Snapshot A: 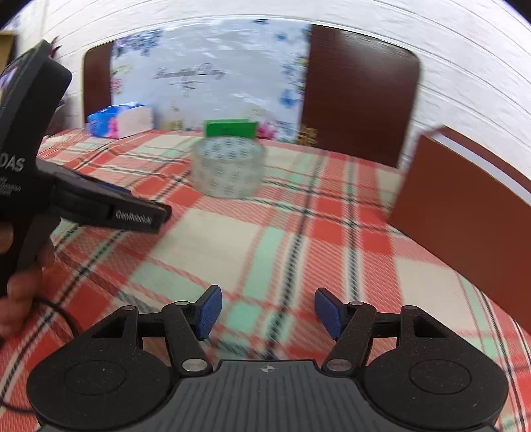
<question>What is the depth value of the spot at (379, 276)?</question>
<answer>7.5 inches.</answer>
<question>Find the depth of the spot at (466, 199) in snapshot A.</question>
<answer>6.6 inches.</answer>
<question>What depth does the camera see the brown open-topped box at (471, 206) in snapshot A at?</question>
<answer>6.5 inches.</answer>
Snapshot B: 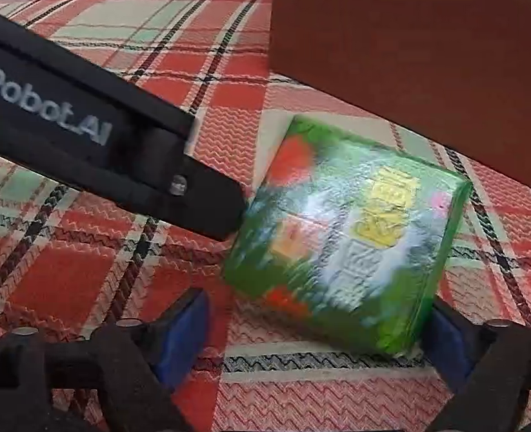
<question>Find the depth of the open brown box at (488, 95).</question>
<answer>8.9 inches.</answer>
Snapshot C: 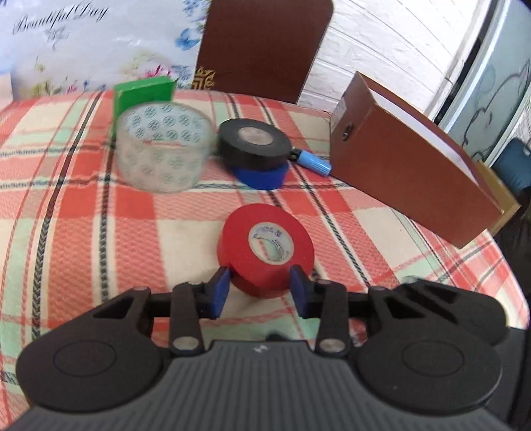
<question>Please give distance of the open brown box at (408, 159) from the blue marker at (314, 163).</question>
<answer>4.5 inches.</answer>
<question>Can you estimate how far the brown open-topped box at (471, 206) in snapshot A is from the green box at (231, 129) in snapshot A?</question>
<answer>11.4 inches.</answer>
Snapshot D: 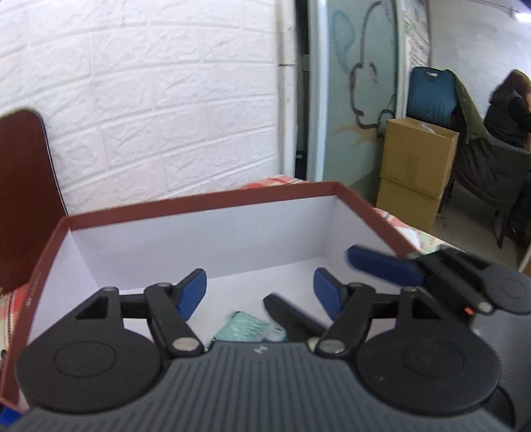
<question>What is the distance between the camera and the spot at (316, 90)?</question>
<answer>22.9 inches.</answer>
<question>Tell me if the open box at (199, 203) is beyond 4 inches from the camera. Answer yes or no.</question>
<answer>Yes.</answer>
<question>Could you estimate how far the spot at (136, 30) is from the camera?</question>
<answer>10.6 inches.</answer>
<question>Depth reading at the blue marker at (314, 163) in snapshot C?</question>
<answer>11.2 inches.</answer>
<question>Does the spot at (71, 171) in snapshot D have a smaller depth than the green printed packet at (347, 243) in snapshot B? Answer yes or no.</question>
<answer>No.</answer>
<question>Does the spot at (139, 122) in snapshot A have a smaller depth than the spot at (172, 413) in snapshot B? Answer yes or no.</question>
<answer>No.</answer>
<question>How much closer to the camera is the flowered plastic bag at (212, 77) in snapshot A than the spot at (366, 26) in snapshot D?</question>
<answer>10.5 inches.</answer>
